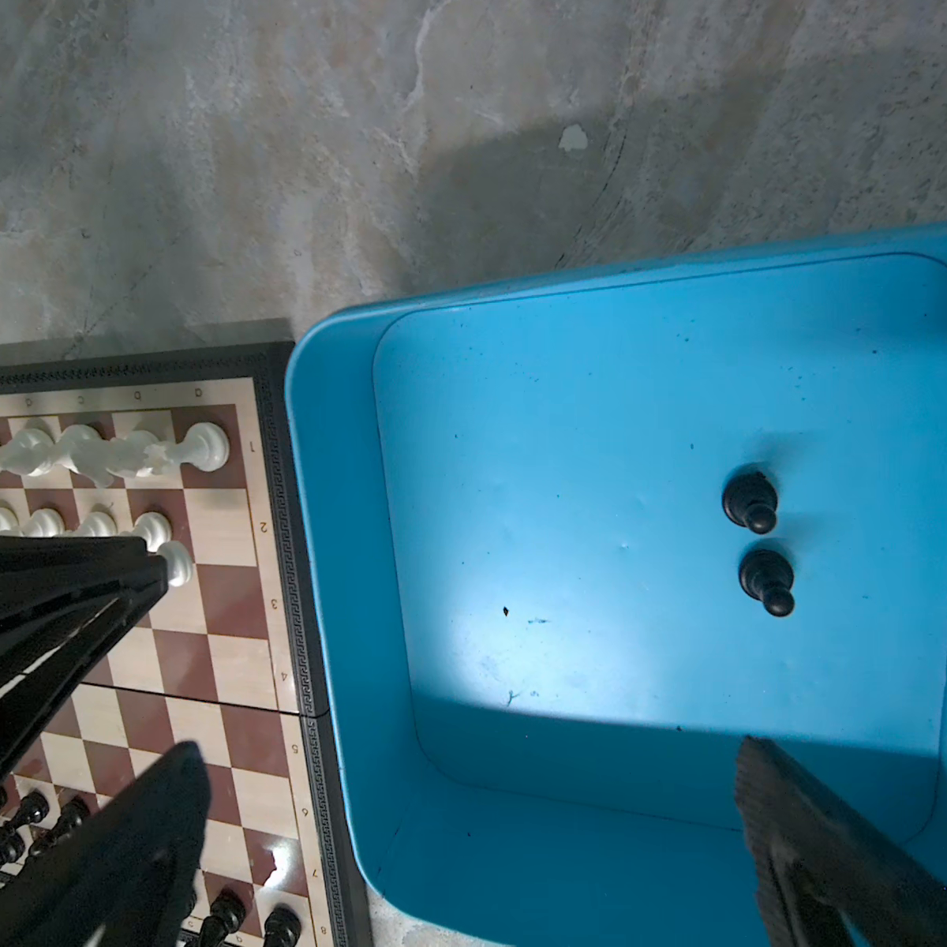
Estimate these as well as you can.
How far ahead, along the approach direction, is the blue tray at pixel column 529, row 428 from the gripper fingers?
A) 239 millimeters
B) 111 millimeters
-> B
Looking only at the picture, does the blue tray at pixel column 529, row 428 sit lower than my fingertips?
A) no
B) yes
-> A
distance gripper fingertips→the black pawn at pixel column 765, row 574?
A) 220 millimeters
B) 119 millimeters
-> B
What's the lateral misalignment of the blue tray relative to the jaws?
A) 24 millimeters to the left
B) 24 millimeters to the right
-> B
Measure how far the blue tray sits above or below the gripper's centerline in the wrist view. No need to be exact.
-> 14 millimeters up
